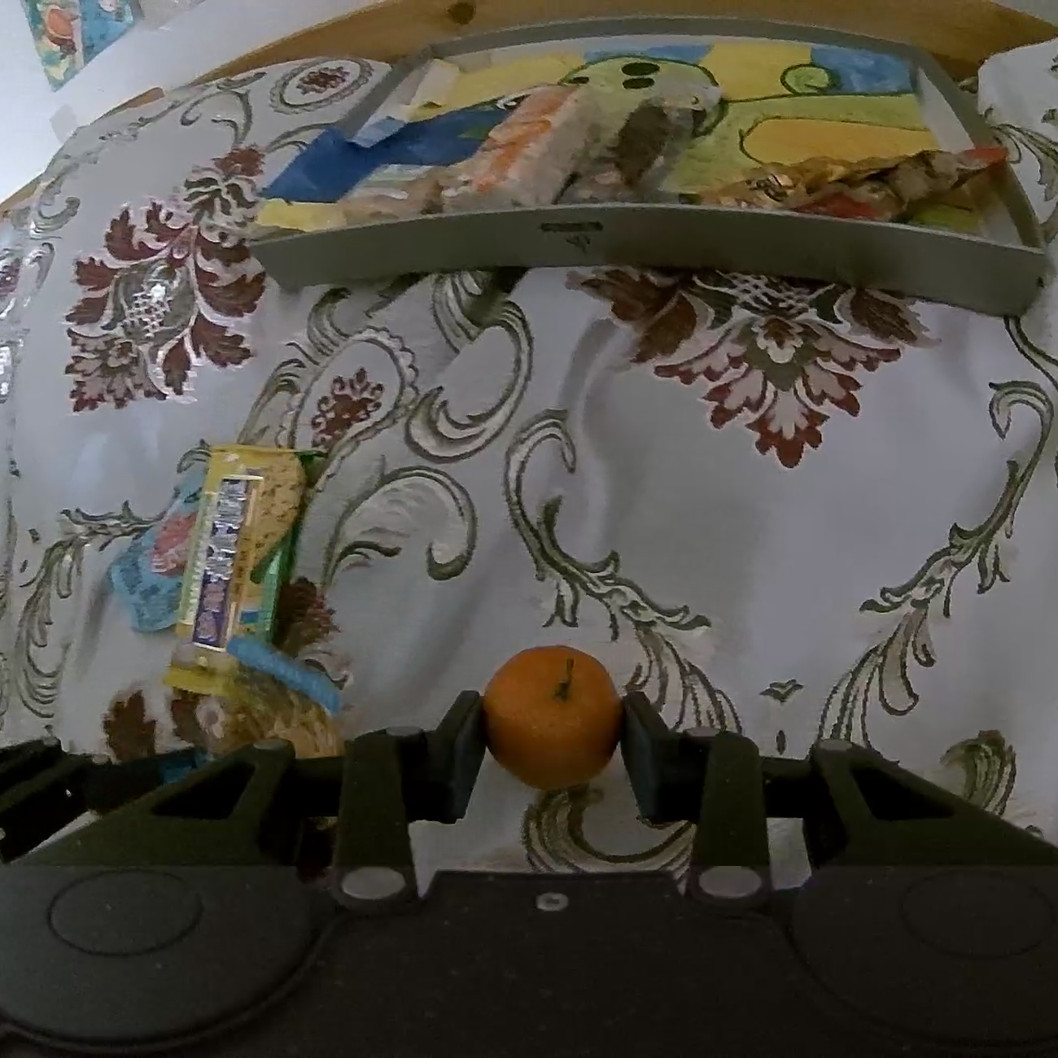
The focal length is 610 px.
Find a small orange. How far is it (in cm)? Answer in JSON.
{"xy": [553, 710], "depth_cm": 12.9}
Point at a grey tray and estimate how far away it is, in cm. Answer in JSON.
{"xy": [982, 273], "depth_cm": 16.3}
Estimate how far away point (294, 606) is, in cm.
23.0
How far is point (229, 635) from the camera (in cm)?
22.0
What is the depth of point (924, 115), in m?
0.236
